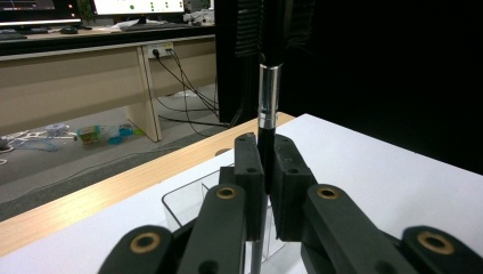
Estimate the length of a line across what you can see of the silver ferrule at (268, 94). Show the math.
Real span: about 2.2 cm
Opposite edges: (267, 128), (270, 68)
Span in pixels = sqrt((270 - 267)^2 + (128 - 68)^2) = 60 px
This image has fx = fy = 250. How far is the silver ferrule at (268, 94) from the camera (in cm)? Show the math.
Distance from the camera = focal length * real span / span in pixels = 250 * 2.2 / 60 = 9.2 cm
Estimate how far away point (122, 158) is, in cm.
165.2
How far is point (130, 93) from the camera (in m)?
1.535
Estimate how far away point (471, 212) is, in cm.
30.9
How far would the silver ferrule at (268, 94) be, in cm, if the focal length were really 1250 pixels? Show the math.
Distance from the camera = focal length * real span / span in pixels = 1250 * 2.2 / 60 = 45.8 cm
